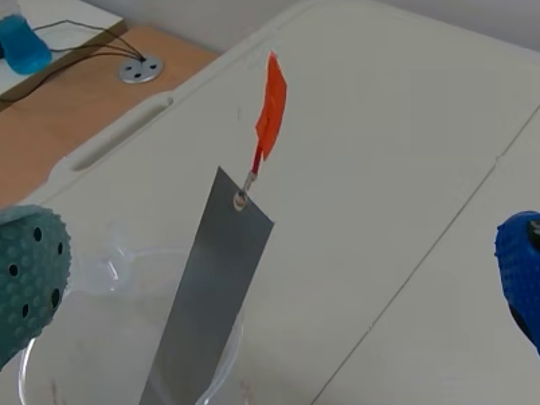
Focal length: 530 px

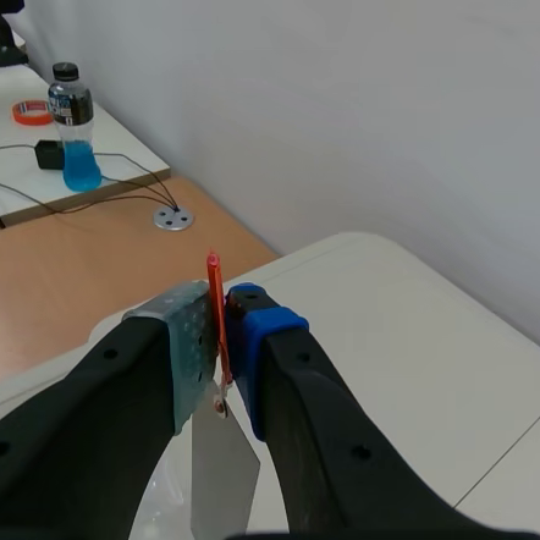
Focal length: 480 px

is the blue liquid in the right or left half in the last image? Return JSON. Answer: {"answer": "left"}
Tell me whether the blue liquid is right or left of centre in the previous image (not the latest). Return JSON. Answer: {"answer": "left"}
